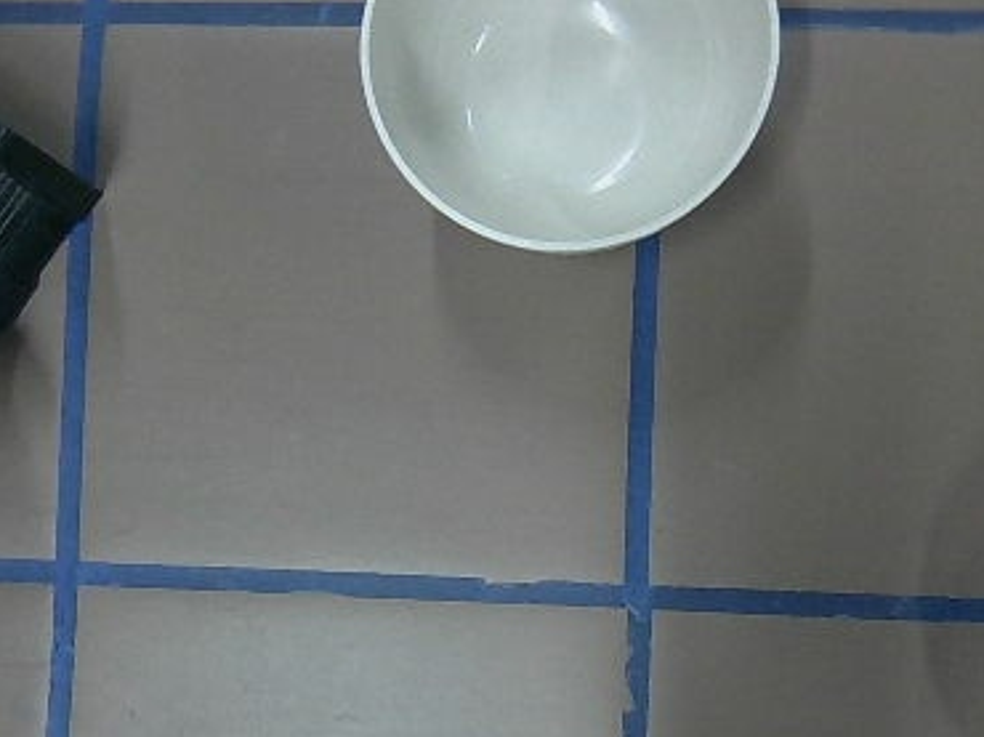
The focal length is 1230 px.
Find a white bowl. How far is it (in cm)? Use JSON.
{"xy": [570, 27], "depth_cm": 50.3}
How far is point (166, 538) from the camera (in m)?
0.519
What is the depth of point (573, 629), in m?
0.506
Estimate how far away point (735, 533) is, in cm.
50.2
